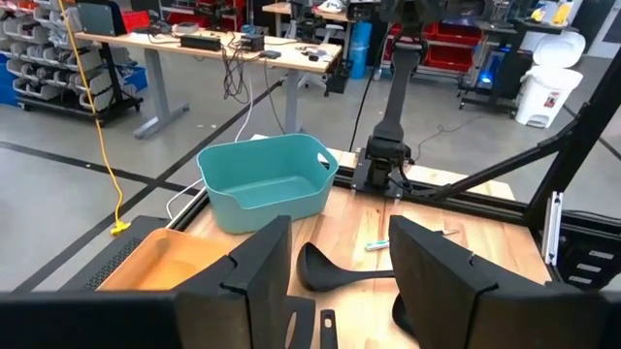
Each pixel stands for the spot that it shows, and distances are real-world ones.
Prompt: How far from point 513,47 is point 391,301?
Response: 4.05 m

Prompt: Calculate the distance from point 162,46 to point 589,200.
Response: 3.37 m

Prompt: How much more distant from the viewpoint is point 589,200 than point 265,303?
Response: 2.34 m

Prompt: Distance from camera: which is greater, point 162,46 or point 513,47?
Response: Point 513,47

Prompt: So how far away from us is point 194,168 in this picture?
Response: 2.36 m

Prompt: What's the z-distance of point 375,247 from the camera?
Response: 0.63 m

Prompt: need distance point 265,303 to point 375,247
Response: 0.59 m

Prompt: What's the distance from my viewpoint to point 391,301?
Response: 0.54 m

